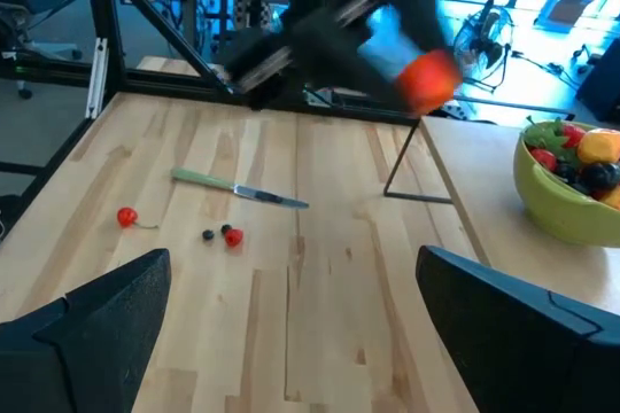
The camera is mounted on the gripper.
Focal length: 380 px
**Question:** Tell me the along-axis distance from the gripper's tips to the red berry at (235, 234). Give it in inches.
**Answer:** 13.9 inches

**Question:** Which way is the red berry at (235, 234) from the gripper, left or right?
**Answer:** left

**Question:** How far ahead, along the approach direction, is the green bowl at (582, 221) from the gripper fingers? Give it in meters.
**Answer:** 0.181 meters

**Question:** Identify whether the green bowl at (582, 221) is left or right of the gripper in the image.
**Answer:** right

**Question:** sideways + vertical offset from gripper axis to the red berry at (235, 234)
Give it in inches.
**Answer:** 2.1 inches to the left and 6.0 inches down

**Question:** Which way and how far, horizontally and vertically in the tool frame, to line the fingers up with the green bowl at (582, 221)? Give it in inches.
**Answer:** 9.6 inches to the right and 2.4 inches down

